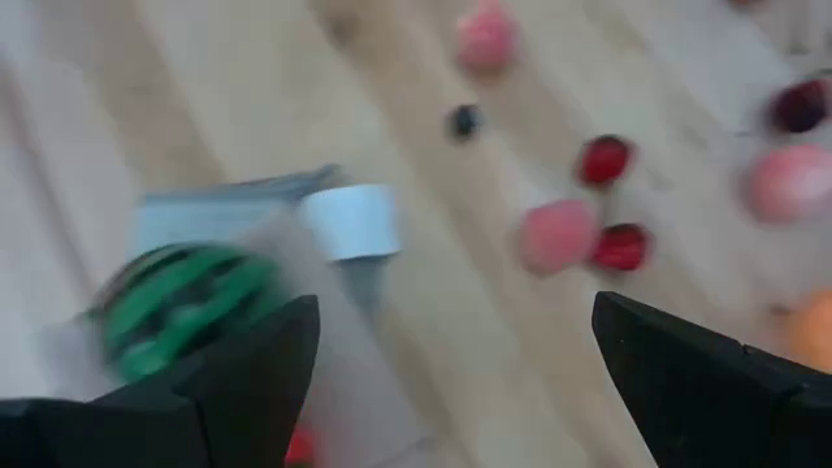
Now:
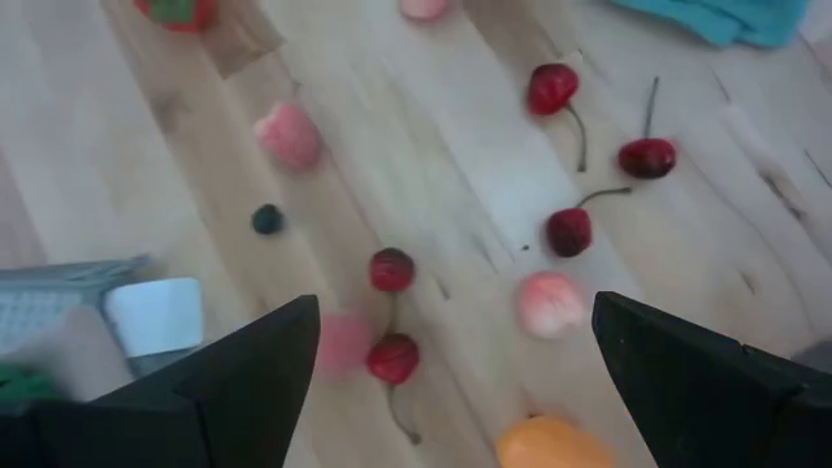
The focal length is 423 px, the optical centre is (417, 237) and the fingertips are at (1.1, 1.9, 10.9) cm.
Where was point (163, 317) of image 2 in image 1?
[358, 223]
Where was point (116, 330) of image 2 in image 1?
[316, 234]
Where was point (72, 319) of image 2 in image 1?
[281, 215]
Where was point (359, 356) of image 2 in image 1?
[576, 251]
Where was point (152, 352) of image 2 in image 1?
[353, 257]
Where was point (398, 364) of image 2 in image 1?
[630, 252]
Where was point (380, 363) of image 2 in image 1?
[607, 252]
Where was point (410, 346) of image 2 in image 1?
[642, 232]
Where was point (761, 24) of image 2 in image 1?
out of view
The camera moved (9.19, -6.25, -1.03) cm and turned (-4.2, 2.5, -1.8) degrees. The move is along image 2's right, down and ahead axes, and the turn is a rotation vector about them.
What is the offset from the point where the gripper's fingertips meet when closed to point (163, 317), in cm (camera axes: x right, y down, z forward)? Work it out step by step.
In image 1: (358, 223)
Lens distortion: small
With the camera's turn undone = (358, 223) rotated by (4.2, -2.5, 1.8) degrees = (340, 189)
Shift in x = 340 - 163 = 177 px
Pixels from centre = 340 - 417 = -77 px
Depth = (focal length * move right - pixels from centre * move ahead) / shift = (423 * 9.19 - (-77) * (-1.03)) / 177 = (3887.37 - 79.31) / 177 = 3808.06 / 177 = 21.5 cm
Right of the camera ~ -13.1 cm
Down from the camera ~ 4.1 cm
From the fingertips = (right, down, depth) - fingertips = (-13.1, 4.1, 21.5) - (1.1, 1.9, 10.9) = (-14.2, 2.2, 10.6) cm
Between the fingers? no
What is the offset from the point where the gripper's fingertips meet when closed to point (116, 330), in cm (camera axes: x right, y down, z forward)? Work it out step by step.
In image 1: (316, 234)
Lens distortion: small
With the camera's turn undone = (316, 234) rotated by (4.2, -2.5, 1.8) degrees = (297, 199)
Shift in x = 297 - 116 = 181 px
Pixels from centre = 297 - 417 = -120 px
Depth = (focal length * move right - pixels from centre * move ahead) / shift = (423 * 9.19 - (-120) * (-1.03)) / 181 = (3887.37 - 123.6) / 181 = 3763.77 / 181 = 20.8 cm
Right of the camera ~ -15.0 cm
Down from the camera ~ 4.7 cm
From the fingertips = (right, down, depth) - fingertips = (-15.0, 4.7, 20.8) - (1.1, 1.9, 10.9) = (-16.1, 2.8, 9.9) cm
Between the fingers? no
